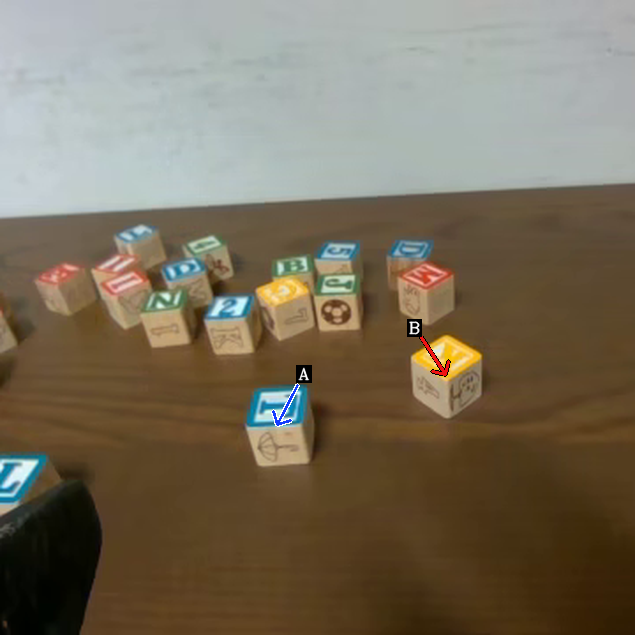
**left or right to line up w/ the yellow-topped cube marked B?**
The lateral correction needed for the yellow-topped cube marked B is to the right.

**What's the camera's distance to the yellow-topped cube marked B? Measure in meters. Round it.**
From where the picture was taken, the yellow-topped cube marked B is about 0.32 m away.

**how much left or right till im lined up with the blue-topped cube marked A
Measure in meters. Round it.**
The horizontal offset in the image from the tool tip to the blue-topped cube marked A is 0.05 m left.

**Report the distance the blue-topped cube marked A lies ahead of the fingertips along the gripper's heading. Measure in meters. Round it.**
In the pointing direction, the distance still to close between the jaws and the blue-topped cube marked A is 0.17 m.

